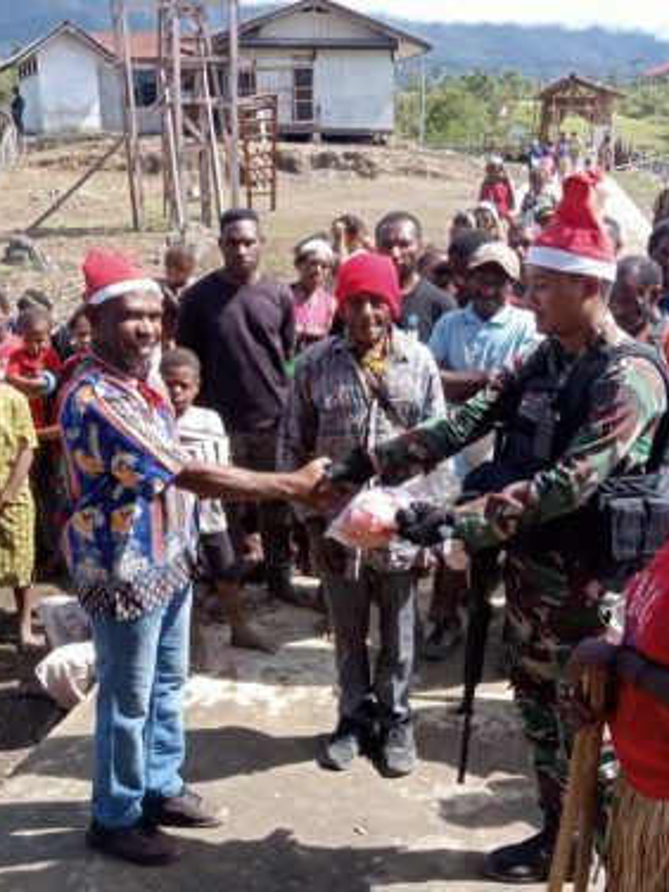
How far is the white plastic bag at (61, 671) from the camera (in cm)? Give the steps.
Endpoints: (69, 643), (69, 710)
Physical size ≈ 29.1 cm
Size in pixels = 710 - 643 = 67 px
Focal length ≈ 1070 px
Depth = focal length · physical size / size in pixels = 1070 · 29.1 / 67 = 464.7 cm
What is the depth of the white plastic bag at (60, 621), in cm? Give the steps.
Endpoints: (57, 594), (68, 644)
Physical size ≈ 24.1 cm
Size in pixels = √((68 - 57)² + (644 - 594)²) = 51 px
Depth = focal length · physical size / size in pixels = 1070 · 24.1 / 51 = 505.6 cm
